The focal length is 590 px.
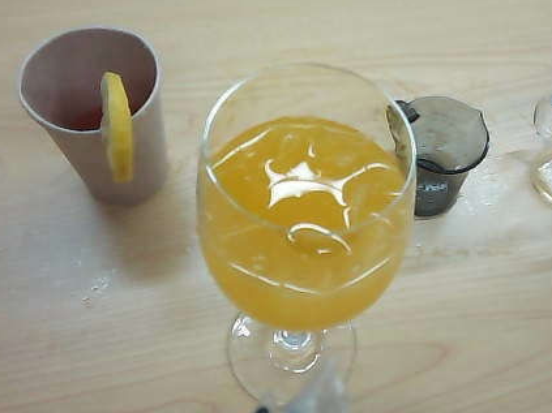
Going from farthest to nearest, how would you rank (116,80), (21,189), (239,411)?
(21,189)
(239,411)
(116,80)

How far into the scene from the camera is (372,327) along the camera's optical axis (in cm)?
35.2

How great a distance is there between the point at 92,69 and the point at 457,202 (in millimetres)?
247

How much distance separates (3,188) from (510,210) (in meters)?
0.333

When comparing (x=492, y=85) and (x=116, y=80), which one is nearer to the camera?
(x=116, y=80)

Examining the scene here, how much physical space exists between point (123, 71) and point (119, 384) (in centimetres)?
18.0

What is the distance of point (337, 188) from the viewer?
0.199 metres

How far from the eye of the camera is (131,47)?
1.133 feet

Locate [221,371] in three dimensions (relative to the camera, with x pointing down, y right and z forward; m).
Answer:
(0.093, -0.030, 0.339)

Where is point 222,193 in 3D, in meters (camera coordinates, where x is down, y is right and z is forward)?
(-0.004, -0.016, 0.182)

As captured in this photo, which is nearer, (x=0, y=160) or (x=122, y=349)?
(x=122, y=349)

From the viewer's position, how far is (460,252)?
14.80 inches

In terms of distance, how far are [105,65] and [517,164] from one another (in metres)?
0.283

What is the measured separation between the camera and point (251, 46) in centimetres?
46.5

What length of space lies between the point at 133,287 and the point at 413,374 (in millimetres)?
172

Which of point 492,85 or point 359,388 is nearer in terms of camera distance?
point 359,388

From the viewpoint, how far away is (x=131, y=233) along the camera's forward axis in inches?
15.05

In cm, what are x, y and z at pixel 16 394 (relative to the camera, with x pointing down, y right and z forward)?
(10.0, -13.8, 33.5)

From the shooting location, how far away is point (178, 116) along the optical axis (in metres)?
0.429

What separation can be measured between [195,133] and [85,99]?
7.6 centimetres

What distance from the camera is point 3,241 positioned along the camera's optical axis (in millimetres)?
379

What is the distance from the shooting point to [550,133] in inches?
16.72

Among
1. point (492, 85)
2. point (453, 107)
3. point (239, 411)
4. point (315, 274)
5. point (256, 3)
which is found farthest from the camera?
point (256, 3)
